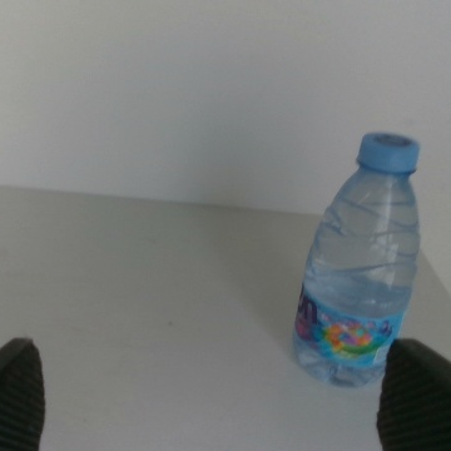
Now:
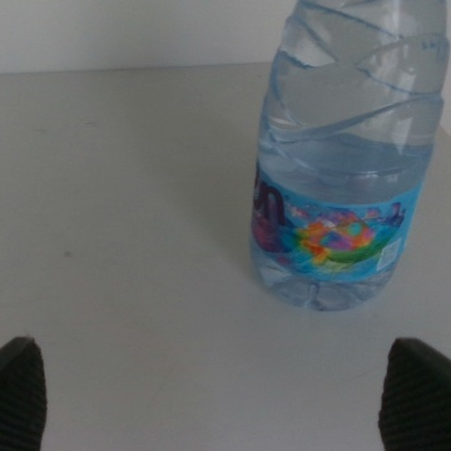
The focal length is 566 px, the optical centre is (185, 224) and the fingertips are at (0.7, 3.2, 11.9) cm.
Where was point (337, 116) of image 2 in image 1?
[353, 264]
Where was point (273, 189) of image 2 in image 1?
[311, 301]
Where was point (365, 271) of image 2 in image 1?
[365, 361]
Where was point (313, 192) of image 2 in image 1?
[335, 306]
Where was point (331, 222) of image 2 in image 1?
[345, 326]
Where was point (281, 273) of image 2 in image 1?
[312, 358]
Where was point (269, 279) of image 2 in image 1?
[304, 361]
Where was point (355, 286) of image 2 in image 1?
[360, 373]
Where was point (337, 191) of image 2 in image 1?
[350, 307]
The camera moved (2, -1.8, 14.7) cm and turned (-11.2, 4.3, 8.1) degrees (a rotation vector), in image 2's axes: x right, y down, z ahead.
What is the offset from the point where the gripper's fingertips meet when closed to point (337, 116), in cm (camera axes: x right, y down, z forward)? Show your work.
Match in image 1: (353, 264)
Lens distortion: small
With the camera's turn undone = (353, 264) rotated by (11.2, -4.3, -8.1) degrees = (305, 133)
Shift in x = 305 - 337 = -32 px
Pixels from centre = 305 - 185 = 120 px
Depth = (focal length × move right - pixels from centre × move ahead) / shift = (566 × 2 - 120 × 14.7) / (-32) = (1132 - 1764) / (-32) = -632 / (-32) = 19.8 cm
Right of the camera = (x - centre x) × depth / focal length = (337 - 185) × 19.8 / 566 = 5.3 cm
Down from the camera = (y - centre y) × depth / focal length = (116 - 224) × 19.8 / 566 = -3.8 cm
Offset = (right, down, depth) - fingertips = (5.3, -3.8, 19.8) - (0.7, 3.2, 11.9) = (4.6, -7.0, 7.9) cm
Between the fingers? no
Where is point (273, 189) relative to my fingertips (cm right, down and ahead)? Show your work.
Match in image 1: (311, 301)
Lens distortion: small
With the camera's turn undone = (311, 301) rotated by (11.2, -4.3, -8.1) degrees = (268, 175)
Shift in y = 175 - 189 = -14 px
Pixels from centre = 175 - 224 = -49 px
Depth = (focal length × move down - pixels from centre × move ahead) / shift = (566 × (-1.8) - (-49) × 14.7) / (-14) = (-1018.8 - (-720.3)) / (-14) = -298.5 / (-14) = 21.3 cm
Right of the camera = (x - centre x) × depth / focal length = (273 - 185) × 21.3 / 566 = 3.3 cm
Down from the camera = (y - centre y) × depth / focal length = (189 - 224) × 21.3 / 566 = -1.3 cm
Offset = (right, down, depth) - fingertips = (3.3, -1.3, 21.3) - (0.7, 3.2, 11.9) = (2.6, -4.5, 9.4) cm
Between the fingers? no
